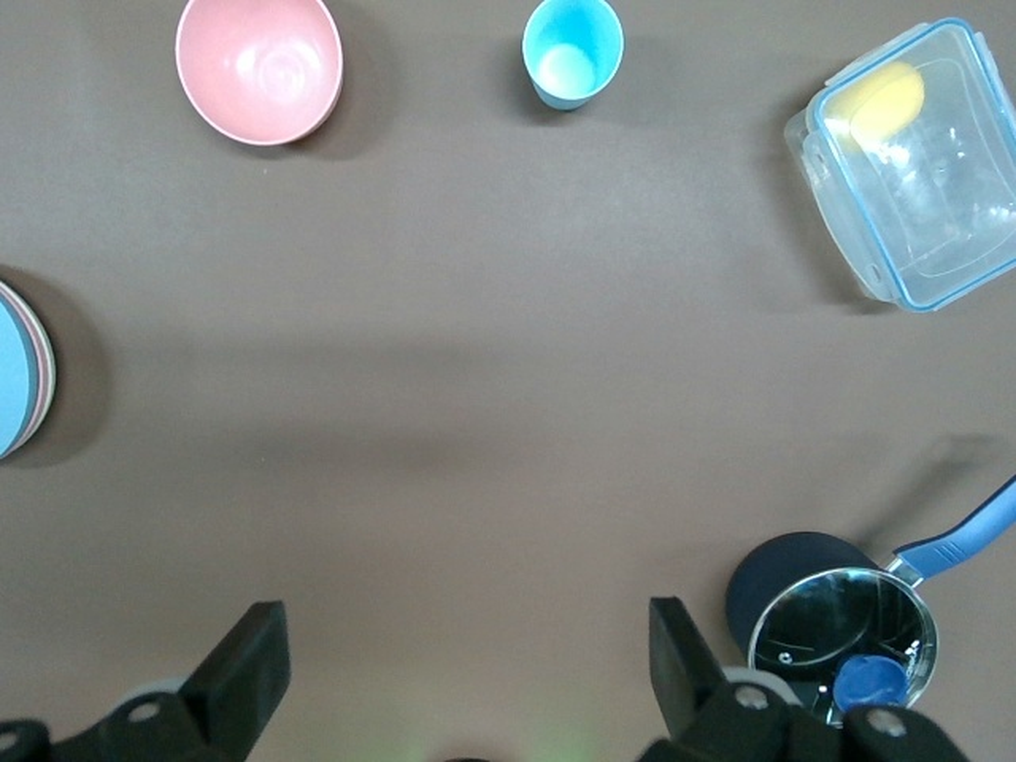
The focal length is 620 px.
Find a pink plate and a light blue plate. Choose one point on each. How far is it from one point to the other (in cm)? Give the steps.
Pink plate: pixel (259, 62), depth ≈ 54.1 cm
Light blue plate: pixel (19, 365), depth ≈ 54.5 cm
Gap across the image ≈ 34.6 cm
Depth gap = 54.5 − 54.1 = 0.4 cm
Total distance = √(gap across the image² + depth gap²) = √(34.6² + 0.4²) = 34.6 cm
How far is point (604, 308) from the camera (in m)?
0.582
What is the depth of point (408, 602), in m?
0.640
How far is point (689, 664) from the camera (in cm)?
11.7
